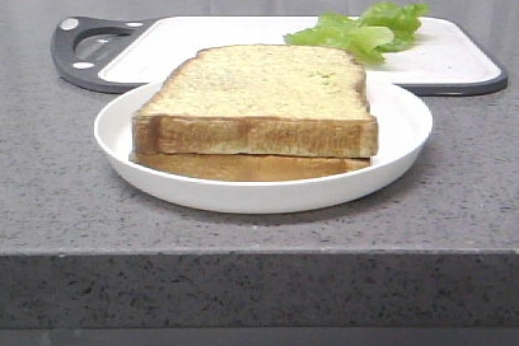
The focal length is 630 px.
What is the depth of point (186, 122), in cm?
28.9
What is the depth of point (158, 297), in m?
0.267
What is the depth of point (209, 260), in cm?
26.0
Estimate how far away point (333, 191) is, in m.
0.275
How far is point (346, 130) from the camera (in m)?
0.285
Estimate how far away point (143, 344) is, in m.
0.301
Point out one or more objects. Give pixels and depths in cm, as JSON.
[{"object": "green lettuce leaf", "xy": [392, 26], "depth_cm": 53.7}, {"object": "white round plate", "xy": [403, 124], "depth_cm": 37.2}]
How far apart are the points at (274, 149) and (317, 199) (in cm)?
3.4
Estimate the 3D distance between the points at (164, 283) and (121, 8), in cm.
67.4
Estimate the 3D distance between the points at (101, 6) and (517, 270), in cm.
74.8
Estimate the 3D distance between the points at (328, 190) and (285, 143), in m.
0.033
